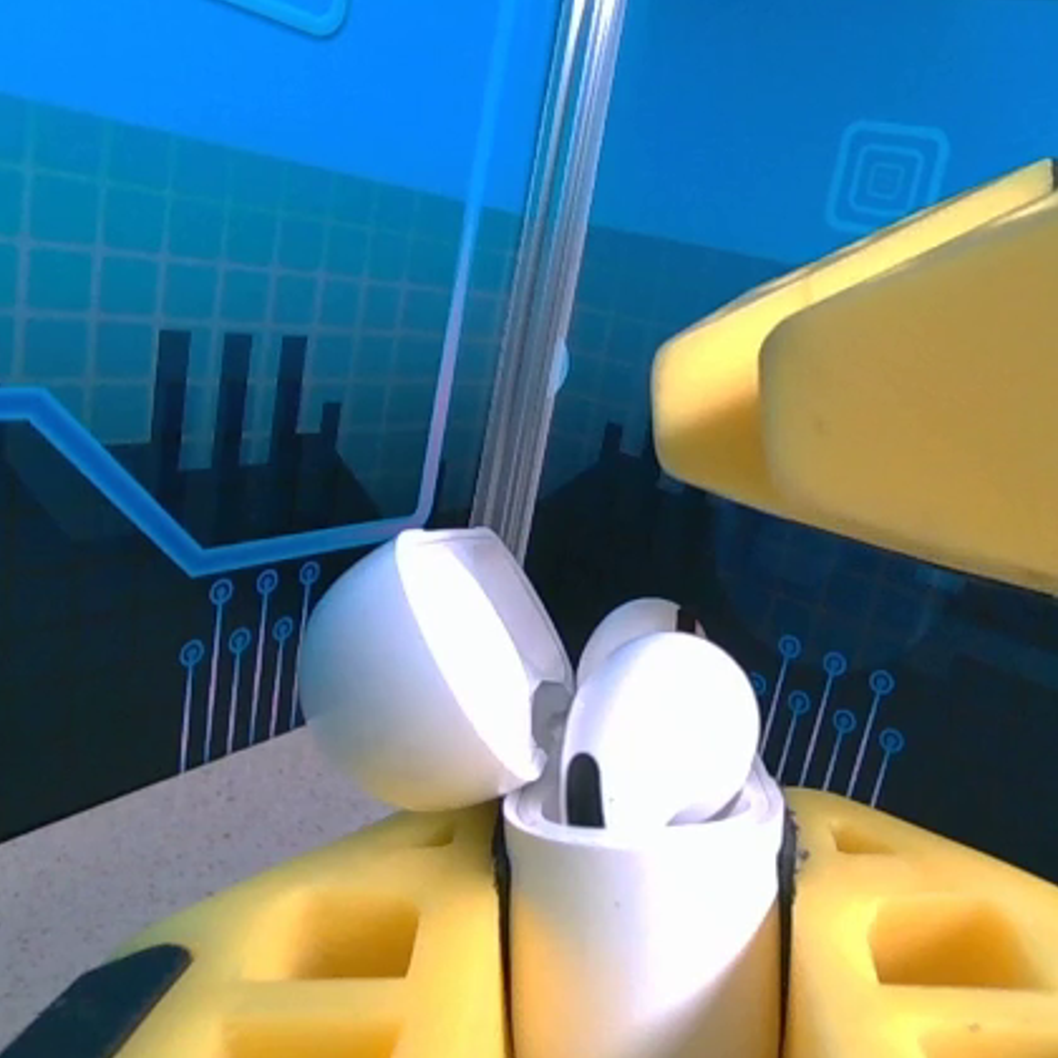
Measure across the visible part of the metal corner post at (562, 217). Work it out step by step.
Real span ≈ 5.0 cm
Edges: (526, 211), (588, 222)
Apparent span = √((588 - 526)² + (222 - 211)²) = 63 px
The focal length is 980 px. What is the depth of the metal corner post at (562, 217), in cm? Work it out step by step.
Depth = focal length × real span / apparent span = 980 × 5.0 / 63 = 77.8 cm
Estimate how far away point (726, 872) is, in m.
0.065
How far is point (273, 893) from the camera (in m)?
0.068
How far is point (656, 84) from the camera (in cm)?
75.3
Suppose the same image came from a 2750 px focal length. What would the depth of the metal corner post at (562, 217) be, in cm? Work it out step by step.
Depth = focal length × real span / apparent span = 2750 × 5.0 / 63 = 218.3 cm
